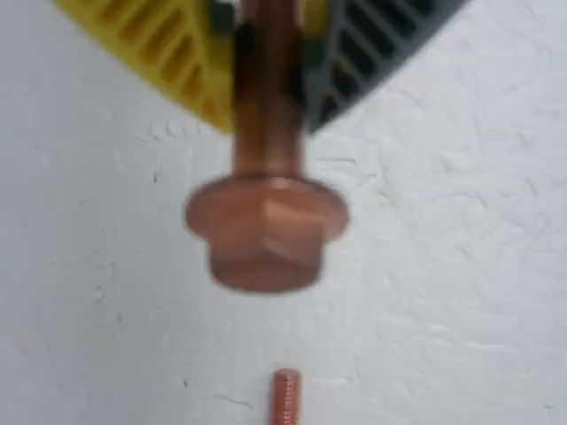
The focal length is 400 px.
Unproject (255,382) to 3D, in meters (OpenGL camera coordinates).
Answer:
(-0.011, -0.104, -0.241)

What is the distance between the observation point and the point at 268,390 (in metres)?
0.24

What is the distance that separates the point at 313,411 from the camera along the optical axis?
235mm

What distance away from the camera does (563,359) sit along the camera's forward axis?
234 millimetres

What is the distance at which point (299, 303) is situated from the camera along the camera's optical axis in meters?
0.25

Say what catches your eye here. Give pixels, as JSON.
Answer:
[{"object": "white mat", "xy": [461, 265]}, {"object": "copper bolt", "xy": [266, 227]}]

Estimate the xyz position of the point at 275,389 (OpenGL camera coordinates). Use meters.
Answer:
(0.001, -0.107, -0.239)

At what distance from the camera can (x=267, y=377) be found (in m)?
0.24

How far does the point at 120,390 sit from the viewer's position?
244mm

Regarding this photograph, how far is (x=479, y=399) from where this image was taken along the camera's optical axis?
23.2 centimetres

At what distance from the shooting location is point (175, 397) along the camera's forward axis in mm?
241

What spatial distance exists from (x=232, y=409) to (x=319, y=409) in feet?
0.17
